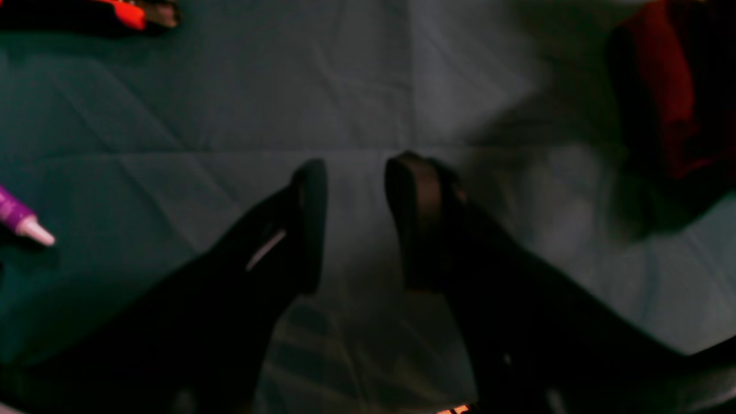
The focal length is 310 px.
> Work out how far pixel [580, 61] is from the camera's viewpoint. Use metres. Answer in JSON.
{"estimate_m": 0.215}
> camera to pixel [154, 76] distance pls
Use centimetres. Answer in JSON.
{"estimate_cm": 18.8}
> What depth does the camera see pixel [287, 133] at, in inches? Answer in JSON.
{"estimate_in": 7.7}
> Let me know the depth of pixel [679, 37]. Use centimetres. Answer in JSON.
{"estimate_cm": 19.3}
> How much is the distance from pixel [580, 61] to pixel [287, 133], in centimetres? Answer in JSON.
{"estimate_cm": 20.6}
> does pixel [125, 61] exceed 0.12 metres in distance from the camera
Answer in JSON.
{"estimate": true}
